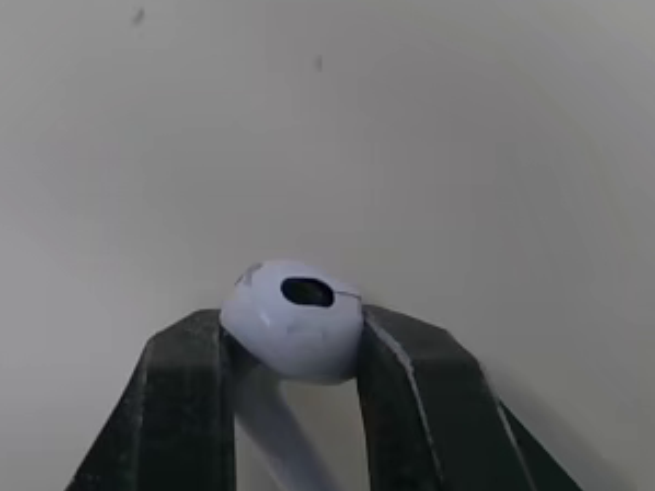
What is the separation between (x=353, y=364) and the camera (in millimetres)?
94

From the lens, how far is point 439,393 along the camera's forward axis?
0.076 m

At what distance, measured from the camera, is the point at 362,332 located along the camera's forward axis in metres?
0.093

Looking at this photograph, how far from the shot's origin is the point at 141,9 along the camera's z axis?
0.124 metres

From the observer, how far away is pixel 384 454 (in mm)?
82
